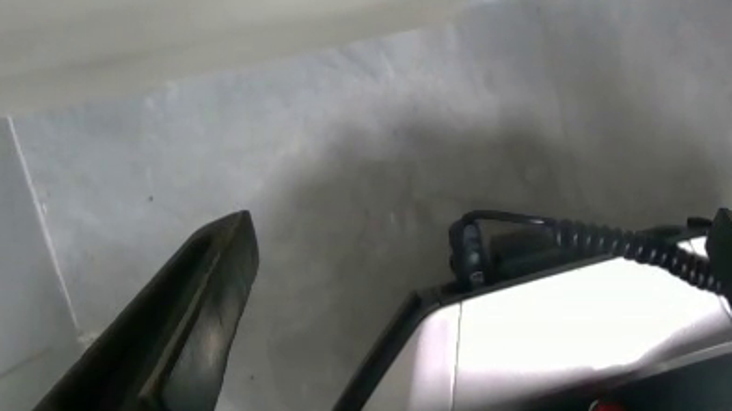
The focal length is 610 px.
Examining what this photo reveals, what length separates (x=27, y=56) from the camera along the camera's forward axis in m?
0.386

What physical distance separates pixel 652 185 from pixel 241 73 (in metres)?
0.460

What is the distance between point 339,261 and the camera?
67.0cm

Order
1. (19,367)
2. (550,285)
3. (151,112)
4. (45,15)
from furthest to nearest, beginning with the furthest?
1. (151,112)
2. (19,367)
3. (550,285)
4. (45,15)

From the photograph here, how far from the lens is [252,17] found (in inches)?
16.35

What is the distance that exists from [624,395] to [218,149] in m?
0.461

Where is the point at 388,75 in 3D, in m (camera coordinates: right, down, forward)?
(0.025, -0.135, 0.656)

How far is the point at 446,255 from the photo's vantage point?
2.187 feet

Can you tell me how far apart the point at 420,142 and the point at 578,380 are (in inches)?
12.60

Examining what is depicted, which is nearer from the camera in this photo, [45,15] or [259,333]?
[45,15]

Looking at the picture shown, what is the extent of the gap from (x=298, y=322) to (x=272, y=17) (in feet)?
1.167

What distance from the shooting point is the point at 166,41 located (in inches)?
16.63

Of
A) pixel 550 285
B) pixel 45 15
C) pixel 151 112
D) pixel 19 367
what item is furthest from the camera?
pixel 151 112

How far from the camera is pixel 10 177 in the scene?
0.642 metres

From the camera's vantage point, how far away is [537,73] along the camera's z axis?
0.654 metres

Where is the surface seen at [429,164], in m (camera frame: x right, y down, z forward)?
(0.069, -0.043, 0.661)

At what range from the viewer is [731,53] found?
64.9cm

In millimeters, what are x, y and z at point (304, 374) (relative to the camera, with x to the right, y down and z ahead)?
(-68, 190, 679)

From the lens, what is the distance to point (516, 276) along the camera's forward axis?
0.430m

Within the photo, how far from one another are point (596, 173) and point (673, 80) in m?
0.133

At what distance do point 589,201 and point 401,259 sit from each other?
0.219 meters

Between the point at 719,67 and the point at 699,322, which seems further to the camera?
the point at 719,67

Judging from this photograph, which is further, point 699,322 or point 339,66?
point 339,66
